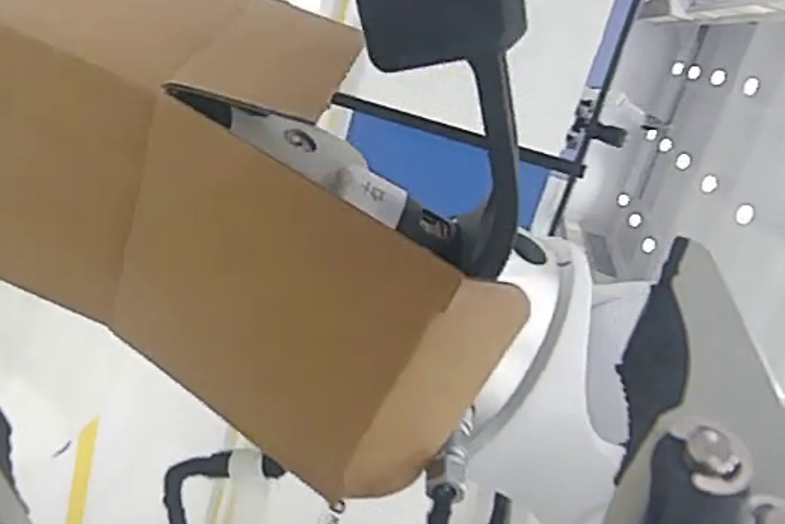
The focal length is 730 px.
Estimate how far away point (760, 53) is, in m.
7.204
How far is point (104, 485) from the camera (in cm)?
227.0
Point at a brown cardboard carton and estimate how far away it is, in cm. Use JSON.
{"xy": [30, 136], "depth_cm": 18.2}
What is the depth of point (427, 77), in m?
3.121
